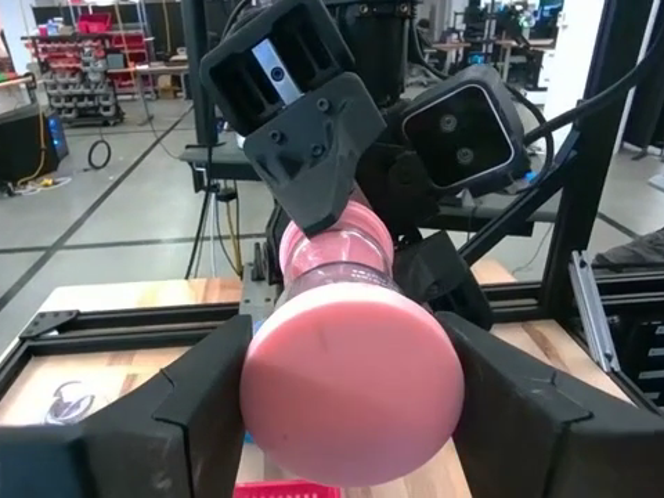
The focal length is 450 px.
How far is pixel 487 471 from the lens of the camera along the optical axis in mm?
80

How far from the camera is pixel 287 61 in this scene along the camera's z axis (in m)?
0.184

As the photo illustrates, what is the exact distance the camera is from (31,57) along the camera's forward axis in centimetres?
431.2

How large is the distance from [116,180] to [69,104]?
5.229 feet

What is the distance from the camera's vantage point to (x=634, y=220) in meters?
2.963

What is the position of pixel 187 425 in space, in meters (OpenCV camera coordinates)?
(-0.019, 0.023, 0.057)

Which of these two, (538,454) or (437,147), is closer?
(538,454)

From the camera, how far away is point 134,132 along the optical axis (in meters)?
4.989

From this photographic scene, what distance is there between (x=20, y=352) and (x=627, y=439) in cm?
66.7

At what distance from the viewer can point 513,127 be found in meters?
0.213

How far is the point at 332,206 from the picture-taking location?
13.9 cm

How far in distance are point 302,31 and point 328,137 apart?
0.160 feet

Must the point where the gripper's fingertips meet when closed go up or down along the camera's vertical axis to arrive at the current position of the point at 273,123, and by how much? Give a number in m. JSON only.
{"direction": "up", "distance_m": 0.071}

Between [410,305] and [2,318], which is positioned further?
[2,318]

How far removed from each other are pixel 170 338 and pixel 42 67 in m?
5.078

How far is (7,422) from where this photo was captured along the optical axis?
46.0 cm

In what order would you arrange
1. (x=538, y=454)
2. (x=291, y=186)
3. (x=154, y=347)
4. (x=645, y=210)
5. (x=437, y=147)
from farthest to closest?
(x=645, y=210), (x=154, y=347), (x=437, y=147), (x=291, y=186), (x=538, y=454)

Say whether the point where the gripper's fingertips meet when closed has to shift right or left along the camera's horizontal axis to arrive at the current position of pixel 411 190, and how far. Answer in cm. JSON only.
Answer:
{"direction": "right", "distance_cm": 3.6}

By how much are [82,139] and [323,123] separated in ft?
18.397

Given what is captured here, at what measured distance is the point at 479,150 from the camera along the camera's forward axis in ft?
0.720

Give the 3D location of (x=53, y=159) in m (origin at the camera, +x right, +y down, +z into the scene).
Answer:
(-2.538, -0.813, 3.908)

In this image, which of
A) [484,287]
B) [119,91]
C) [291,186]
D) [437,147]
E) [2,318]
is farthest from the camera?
[119,91]

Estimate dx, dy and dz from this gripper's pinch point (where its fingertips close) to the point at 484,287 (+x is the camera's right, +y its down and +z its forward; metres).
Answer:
(0.222, 0.036, 0.567)

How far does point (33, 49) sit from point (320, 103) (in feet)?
17.812

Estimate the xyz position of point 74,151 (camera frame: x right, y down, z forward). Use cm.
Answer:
(-270.8, -102.4, 452.2)

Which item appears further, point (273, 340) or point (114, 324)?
point (114, 324)

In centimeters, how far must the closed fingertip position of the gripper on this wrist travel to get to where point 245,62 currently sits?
13.0
